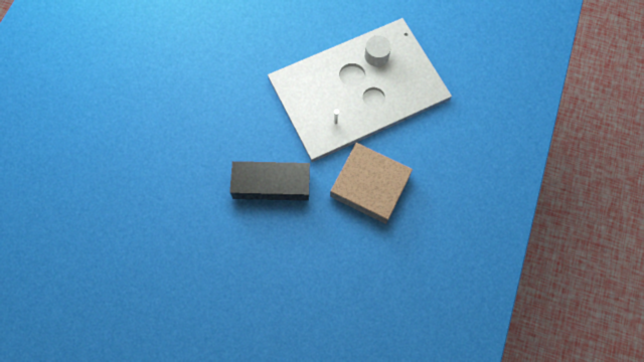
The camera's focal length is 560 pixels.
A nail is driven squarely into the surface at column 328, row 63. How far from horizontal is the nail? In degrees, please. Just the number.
90

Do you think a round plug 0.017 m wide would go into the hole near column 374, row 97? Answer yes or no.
yes

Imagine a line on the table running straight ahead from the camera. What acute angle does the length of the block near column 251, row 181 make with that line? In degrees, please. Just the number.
89

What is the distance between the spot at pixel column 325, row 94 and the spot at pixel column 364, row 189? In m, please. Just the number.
0.147

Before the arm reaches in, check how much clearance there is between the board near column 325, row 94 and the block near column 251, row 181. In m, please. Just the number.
0.011

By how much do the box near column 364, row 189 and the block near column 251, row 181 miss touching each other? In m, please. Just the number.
0.026

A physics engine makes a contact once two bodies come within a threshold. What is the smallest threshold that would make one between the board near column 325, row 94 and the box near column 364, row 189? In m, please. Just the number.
0.008

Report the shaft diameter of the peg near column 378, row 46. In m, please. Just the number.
0.034

